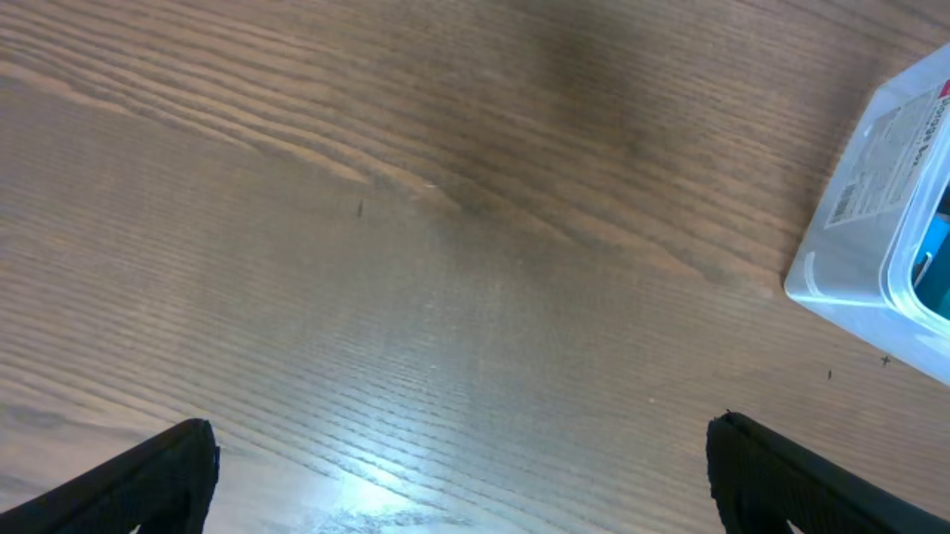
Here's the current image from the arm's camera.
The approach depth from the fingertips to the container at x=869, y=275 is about 14 centimeters.
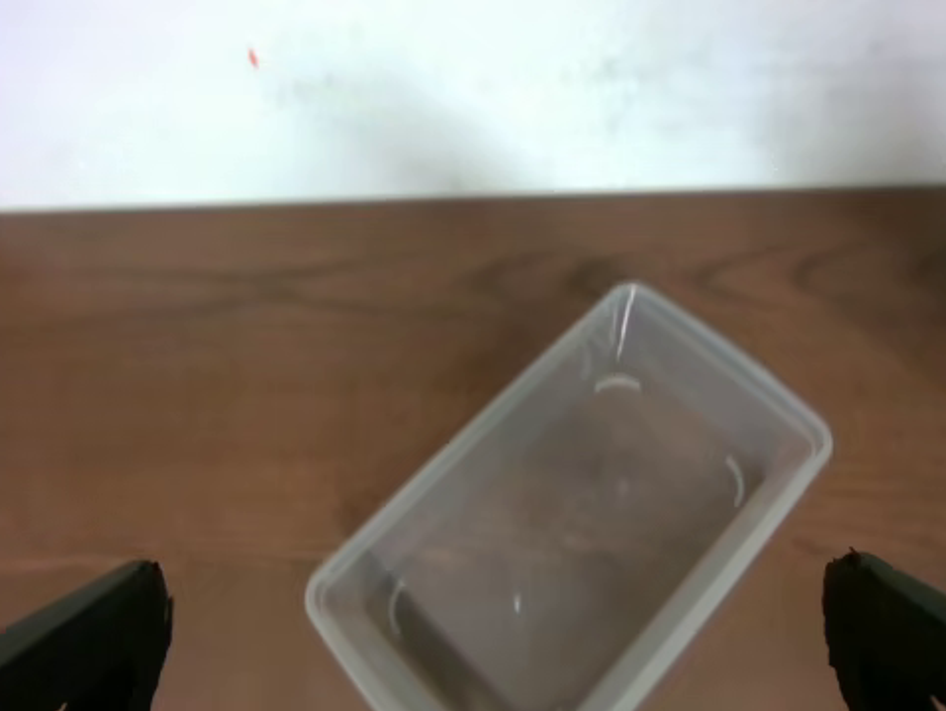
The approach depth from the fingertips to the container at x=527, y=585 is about 28 centimeters.
